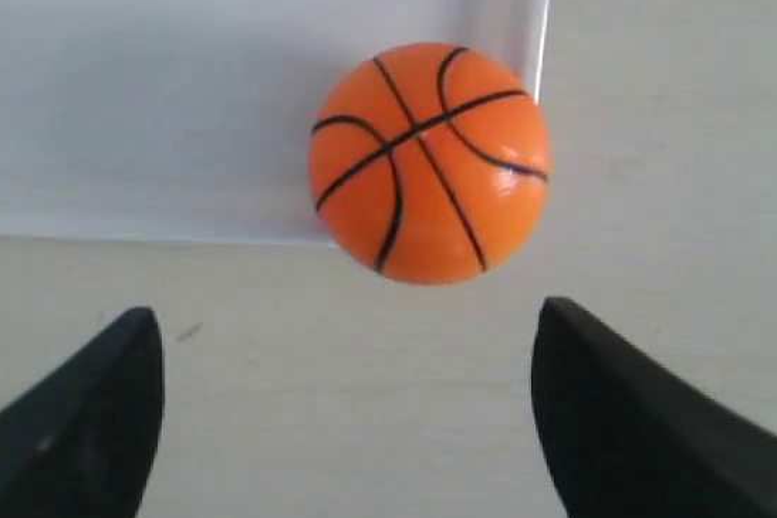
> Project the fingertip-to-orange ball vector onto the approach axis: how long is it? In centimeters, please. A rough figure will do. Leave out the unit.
4
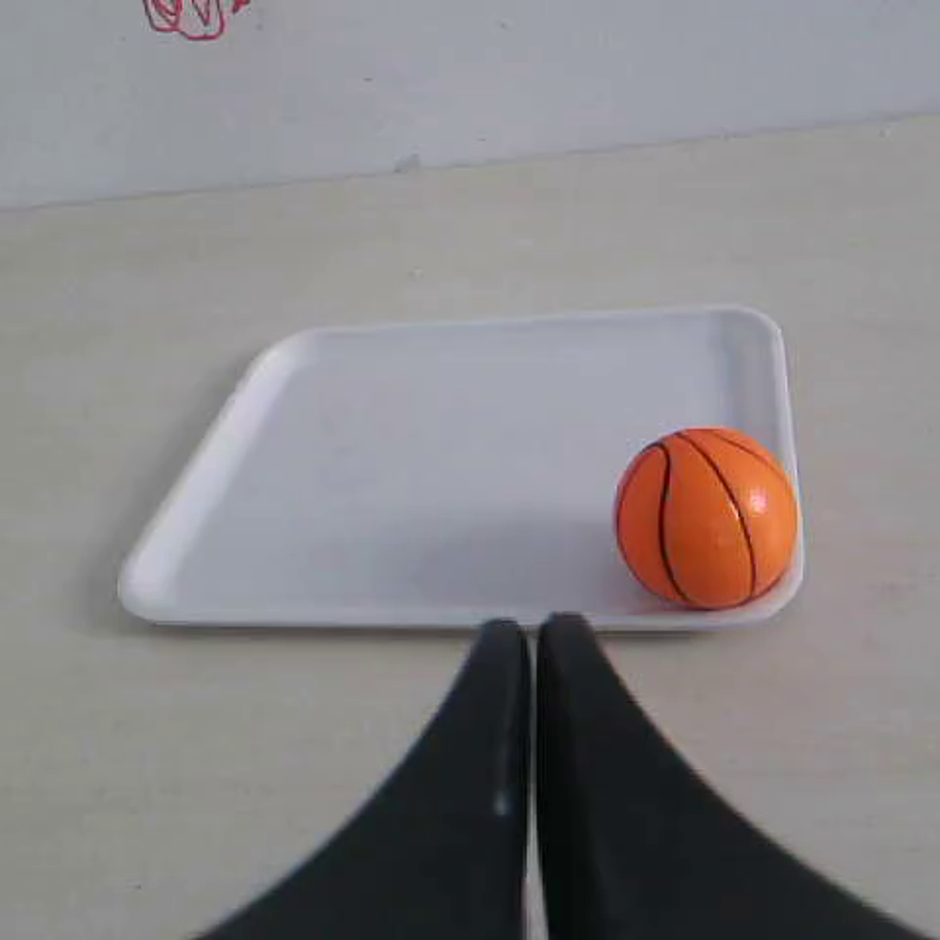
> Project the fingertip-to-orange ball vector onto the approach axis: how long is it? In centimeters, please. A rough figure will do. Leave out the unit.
17
